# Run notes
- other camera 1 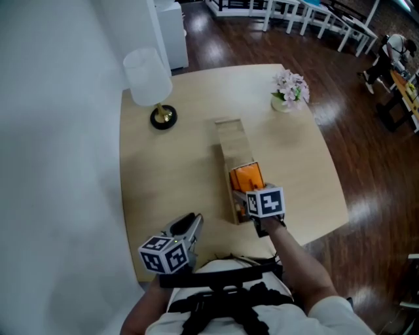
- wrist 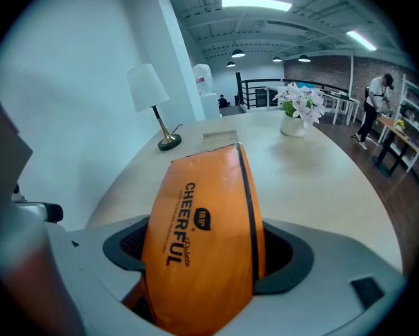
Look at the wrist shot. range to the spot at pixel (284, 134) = 37.7 centimetres.
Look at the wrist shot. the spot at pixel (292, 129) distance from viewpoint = 33.5 centimetres.
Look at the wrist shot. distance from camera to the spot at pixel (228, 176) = 9.8 centimetres.
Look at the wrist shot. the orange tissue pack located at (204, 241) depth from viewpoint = 6.5 centimetres.
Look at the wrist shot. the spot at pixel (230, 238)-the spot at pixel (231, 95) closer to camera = The spot at pixel (230, 238).
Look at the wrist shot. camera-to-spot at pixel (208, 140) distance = 30.4 centimetres.
